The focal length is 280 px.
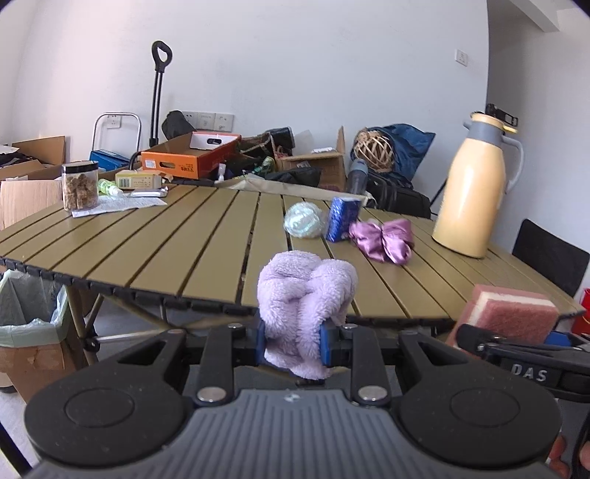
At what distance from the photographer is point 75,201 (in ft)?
1.35

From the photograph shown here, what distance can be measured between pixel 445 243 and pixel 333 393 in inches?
22.53

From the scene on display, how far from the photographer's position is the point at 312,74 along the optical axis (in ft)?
3.62

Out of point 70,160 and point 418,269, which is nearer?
point 418,269

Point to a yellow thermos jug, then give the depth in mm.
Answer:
(475, 187), 467 mm

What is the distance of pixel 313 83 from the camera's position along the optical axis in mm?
1120

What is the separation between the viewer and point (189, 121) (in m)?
1.14

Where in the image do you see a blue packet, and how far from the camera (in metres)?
[342, 219], 0.442 metres

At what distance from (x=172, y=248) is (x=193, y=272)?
2.90 inches

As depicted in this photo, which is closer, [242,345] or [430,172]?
[242,345]

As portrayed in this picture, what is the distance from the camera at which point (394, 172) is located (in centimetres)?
112.4

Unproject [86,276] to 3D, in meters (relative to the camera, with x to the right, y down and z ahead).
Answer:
(-0.229, 0.033, 0.240)

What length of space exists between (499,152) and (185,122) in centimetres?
117.1

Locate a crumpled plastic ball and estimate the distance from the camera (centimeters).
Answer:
[302, 220], 43.5 centimeters

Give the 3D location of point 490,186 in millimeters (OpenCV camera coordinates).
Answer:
(407, -123, 452)

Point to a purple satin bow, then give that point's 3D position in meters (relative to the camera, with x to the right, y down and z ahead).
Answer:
[383,240], at (0.141, -0.010, 0.416)

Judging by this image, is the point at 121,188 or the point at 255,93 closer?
the point at 121,188

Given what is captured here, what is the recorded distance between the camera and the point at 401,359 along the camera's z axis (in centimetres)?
8.5

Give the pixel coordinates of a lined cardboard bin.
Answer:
(28, 328)

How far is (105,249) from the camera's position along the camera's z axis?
11.97 inches

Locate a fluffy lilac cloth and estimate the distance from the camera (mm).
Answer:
(305, 295), 130 mm

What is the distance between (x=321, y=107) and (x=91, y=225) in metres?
1.11

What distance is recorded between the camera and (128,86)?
1015 mm
